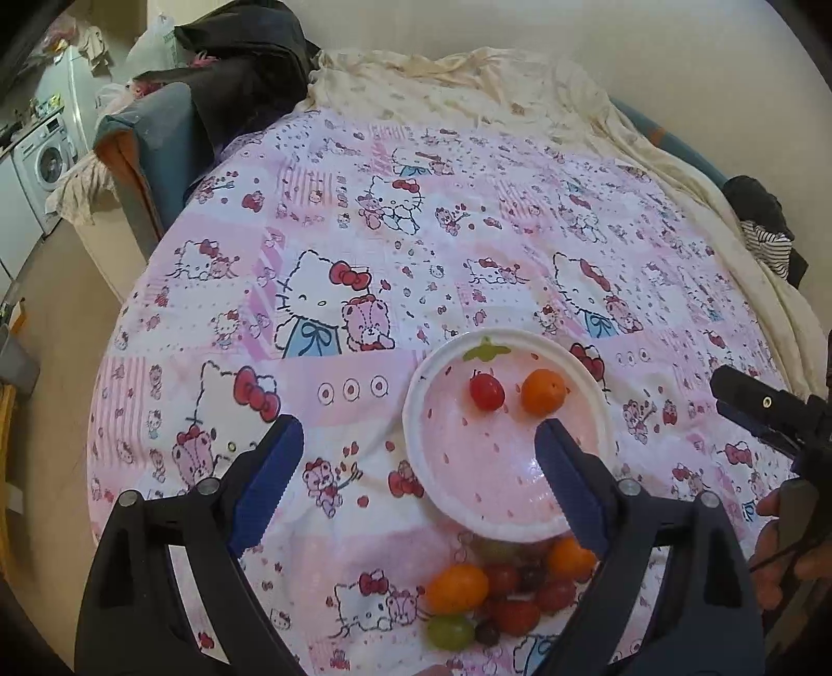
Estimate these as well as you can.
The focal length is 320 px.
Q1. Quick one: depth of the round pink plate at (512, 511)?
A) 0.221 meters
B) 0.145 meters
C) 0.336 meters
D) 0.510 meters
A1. A

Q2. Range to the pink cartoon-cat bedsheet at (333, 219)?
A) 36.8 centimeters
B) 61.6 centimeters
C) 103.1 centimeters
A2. A

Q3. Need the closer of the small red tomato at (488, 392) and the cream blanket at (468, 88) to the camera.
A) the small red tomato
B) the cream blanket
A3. A

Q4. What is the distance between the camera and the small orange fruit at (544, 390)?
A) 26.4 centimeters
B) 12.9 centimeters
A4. A

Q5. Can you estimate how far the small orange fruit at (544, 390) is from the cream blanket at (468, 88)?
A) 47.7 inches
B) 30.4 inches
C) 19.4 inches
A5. A

